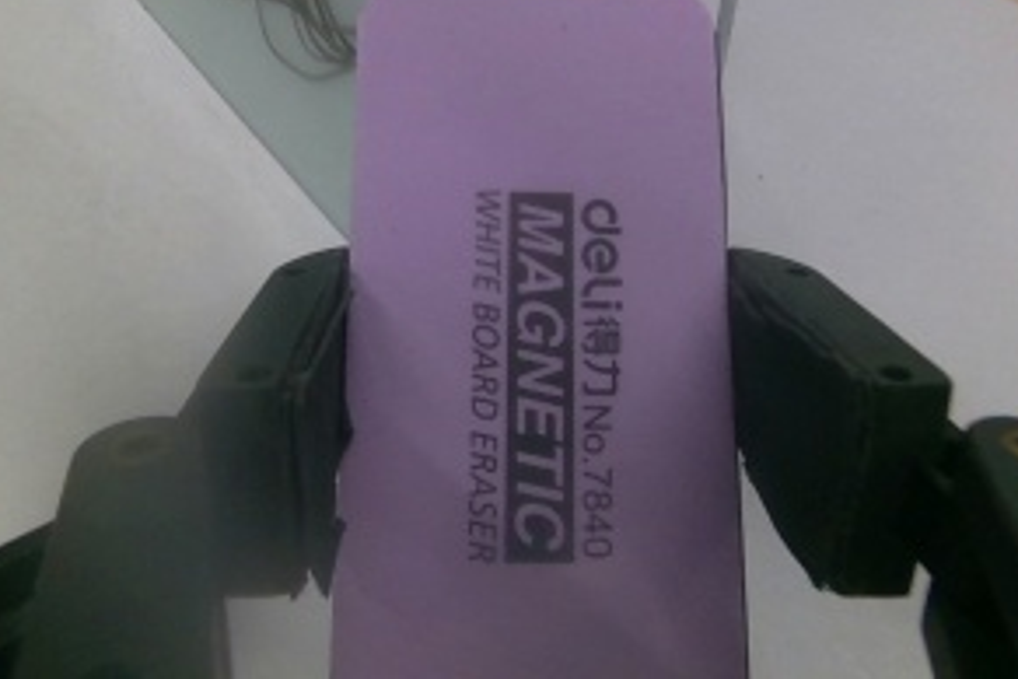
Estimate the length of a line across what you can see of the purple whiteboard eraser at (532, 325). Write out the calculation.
Real size ≈ 4.0 cm
Opposite edges: (351, 325), (725, 325)
Size in the image = 725 − 351 = 374 px
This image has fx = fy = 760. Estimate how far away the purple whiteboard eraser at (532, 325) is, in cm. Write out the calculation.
Depth = focal length × real size / size in the image = 760 × 4.0 / 374 = 8.1 cm
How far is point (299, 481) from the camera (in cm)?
6.9
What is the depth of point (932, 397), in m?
0.065
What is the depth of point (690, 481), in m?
0.079
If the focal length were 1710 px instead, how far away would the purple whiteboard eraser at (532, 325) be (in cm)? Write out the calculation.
Depth = focal length × real size / size in the image = 1710 × 4.0 / 374 = 18.3 cm
